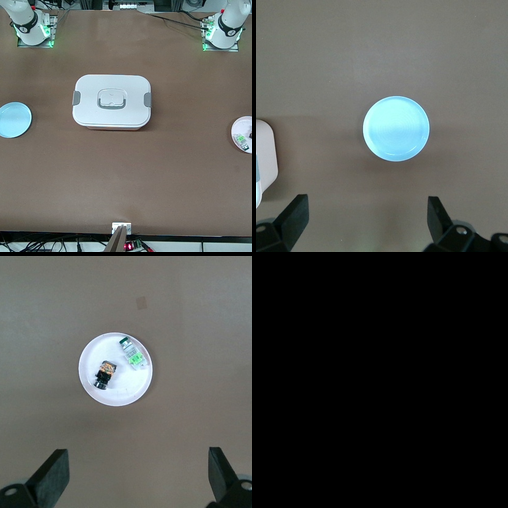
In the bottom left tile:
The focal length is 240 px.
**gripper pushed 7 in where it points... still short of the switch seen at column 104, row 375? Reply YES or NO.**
YES

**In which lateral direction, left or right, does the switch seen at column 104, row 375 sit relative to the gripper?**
left

